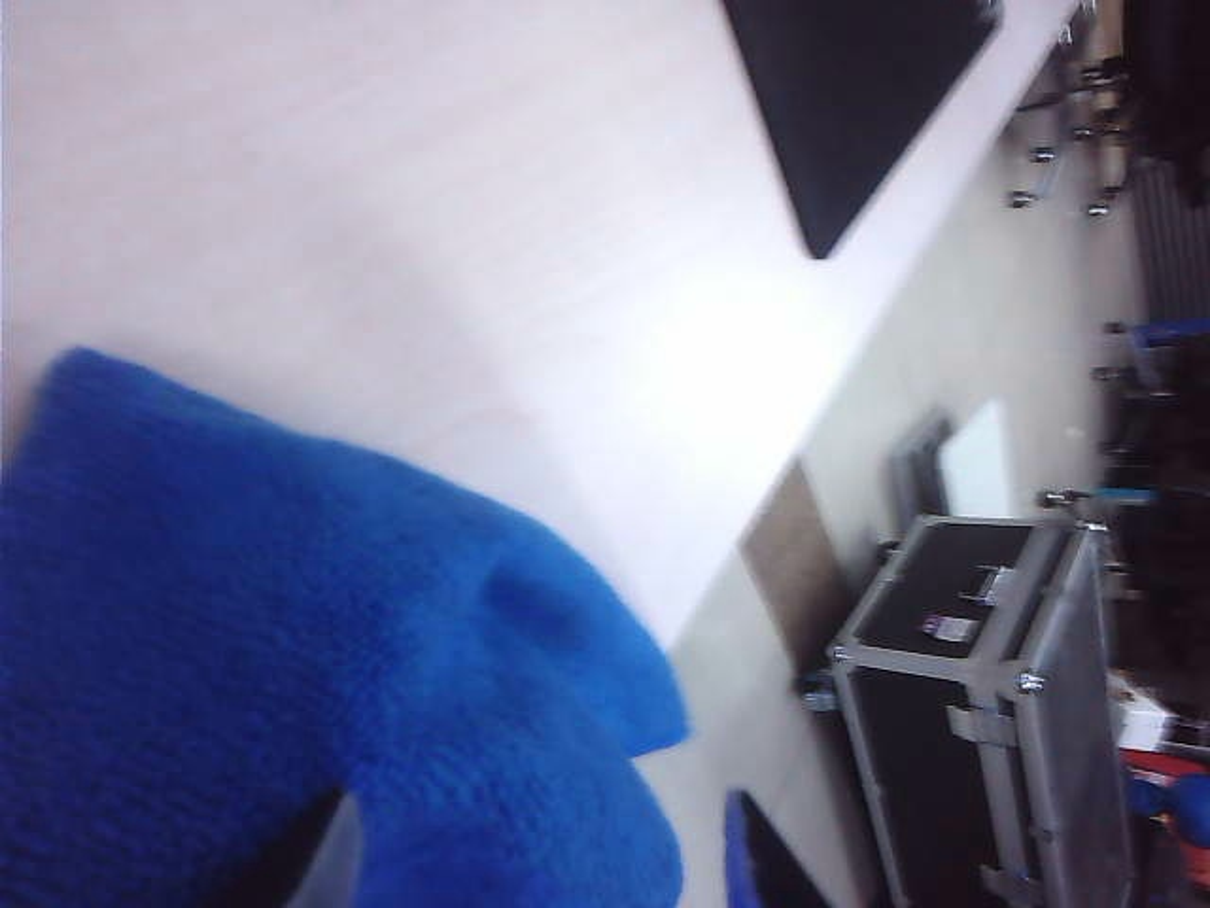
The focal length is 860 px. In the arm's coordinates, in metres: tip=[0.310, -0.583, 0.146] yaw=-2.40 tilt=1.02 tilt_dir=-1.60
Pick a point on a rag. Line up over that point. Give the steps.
Rag: at (284, 642)
Spot straight below the gripper: (356, 753)
Offset right in the image ≈ -0.007 m
Offset up in the image ≈ 0.015 m
Image right, in the arm's axes = (cos(yaw), sin(yaw)) = (cos(-2.40), sin(-2.40)) = (-0.737, -0.675)
Image up, in the arm's axes = (-sin(yaw), cos(yaw)) = (0.675, -0.737)
Move = offset right × image right + offset up × image up = -0.007 × (-0.737, -0.675) + 0.015 × (0.675, -0.737) = (0.015, -0.006) m
Target = tip + move = (0.310, -0.583) + (0.015, -0.006) = (0.325, -0.589) m
Length of the move = √(0.015² + (-0.006)²) = 0.016 m
Lined up before moving (within 0.02 m)? 0.016 < 0.02, so yes
